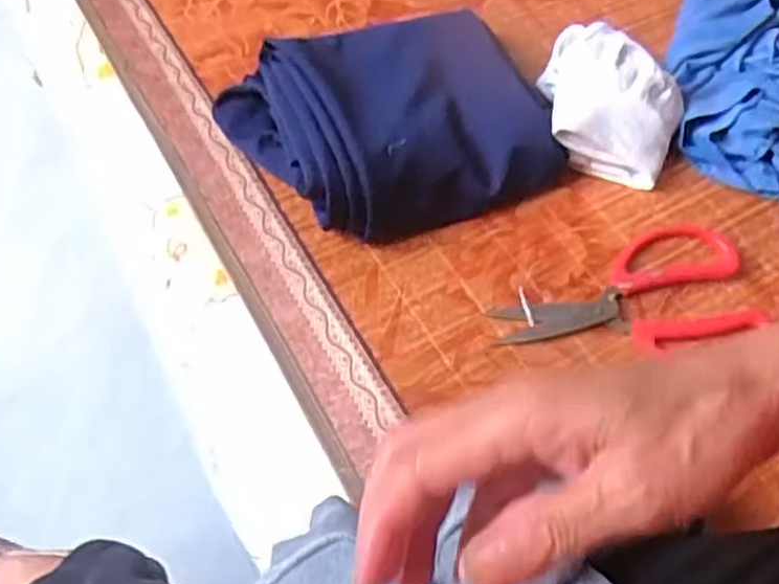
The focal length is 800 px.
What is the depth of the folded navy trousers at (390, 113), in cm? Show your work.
Opposite edges: (213, 117), (552, 117)
Real size ≈ 24.7 cm
Apparent size = 552 − 213 = 339 px
Distance from the camera = focal length × real size ÷ apparent size = 800 × 24.7 ÷ 339 = 58.3 cm
